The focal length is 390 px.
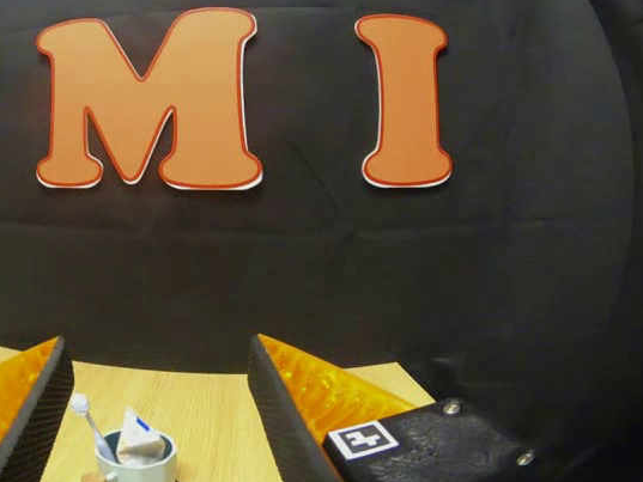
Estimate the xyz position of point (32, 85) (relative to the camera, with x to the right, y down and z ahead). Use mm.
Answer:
(-468, -297, 457)

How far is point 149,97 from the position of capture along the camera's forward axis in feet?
1.616

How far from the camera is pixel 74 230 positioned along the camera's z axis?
53.7cm

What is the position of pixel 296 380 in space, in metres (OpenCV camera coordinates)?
(-0.004, 0.055, 0.127)

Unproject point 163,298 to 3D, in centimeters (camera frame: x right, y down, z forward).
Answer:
(-25.5, 11.5, 59.9)

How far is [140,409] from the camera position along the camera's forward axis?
20.29 inches

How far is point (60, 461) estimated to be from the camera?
1.105 ft

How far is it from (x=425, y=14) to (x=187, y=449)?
0.836 m

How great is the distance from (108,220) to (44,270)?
6.84 inches

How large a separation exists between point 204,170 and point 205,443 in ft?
1.506

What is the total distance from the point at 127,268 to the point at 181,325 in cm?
14.9

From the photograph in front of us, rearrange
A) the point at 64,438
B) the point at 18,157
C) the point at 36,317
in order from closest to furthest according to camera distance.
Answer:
1. the point at 64,438
2. the point at 18,157
3. the point at 36,317

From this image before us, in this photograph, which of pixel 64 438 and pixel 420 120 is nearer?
pixel 64 438

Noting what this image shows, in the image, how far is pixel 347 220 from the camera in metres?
0.601

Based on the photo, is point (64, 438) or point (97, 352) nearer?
point (64, 438)

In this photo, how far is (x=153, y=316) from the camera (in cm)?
60.7

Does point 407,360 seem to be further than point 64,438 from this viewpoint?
Yes

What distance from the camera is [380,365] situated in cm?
70.7

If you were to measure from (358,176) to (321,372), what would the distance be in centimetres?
48.3

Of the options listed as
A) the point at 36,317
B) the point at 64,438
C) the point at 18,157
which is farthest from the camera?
the point at 36,317

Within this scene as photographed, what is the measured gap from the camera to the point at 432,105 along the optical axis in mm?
577

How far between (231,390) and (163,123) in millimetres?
526

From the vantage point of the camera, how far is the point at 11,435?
6.5cm
